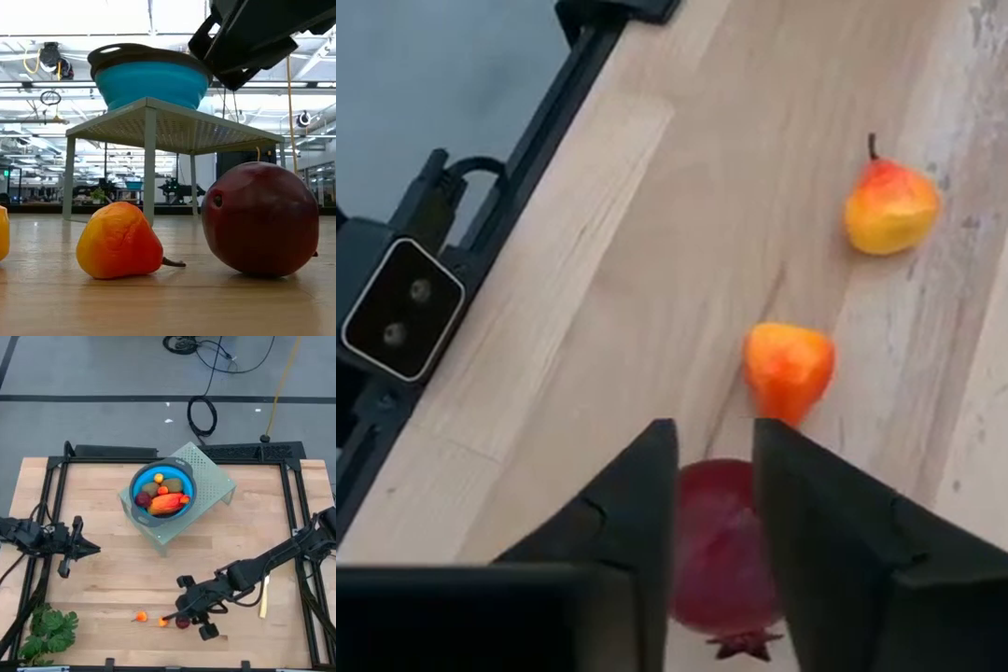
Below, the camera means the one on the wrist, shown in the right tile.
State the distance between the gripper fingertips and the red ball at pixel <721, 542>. ~2.2 inches
